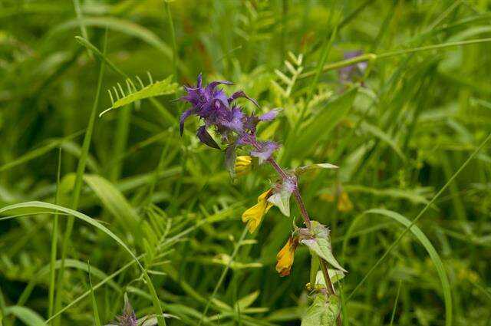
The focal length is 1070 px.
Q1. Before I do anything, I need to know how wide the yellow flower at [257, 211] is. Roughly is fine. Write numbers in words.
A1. six millimetres

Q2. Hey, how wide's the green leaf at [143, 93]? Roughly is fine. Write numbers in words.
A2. eleven millimetres

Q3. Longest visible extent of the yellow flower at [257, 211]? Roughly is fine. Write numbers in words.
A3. eighteen millimetres

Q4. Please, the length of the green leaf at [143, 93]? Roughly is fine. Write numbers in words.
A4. thirty-seven millimetres

